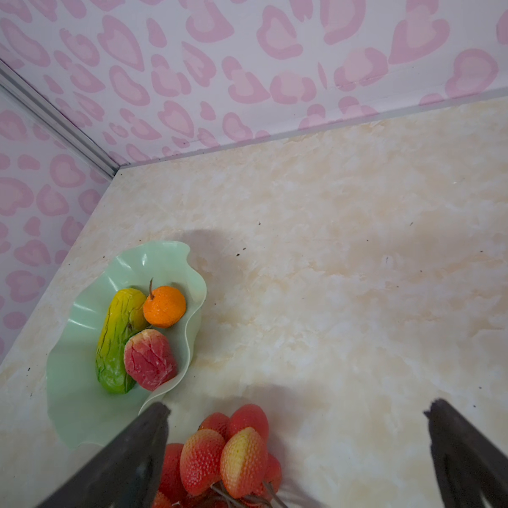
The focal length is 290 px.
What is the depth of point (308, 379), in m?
0.283
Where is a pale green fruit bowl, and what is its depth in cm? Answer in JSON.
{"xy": [90, 413], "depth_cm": 32.2}
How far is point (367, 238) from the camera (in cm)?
33.0
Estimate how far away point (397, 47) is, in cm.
36.5
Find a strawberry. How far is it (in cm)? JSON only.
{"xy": [243, 470], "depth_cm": 20.0}
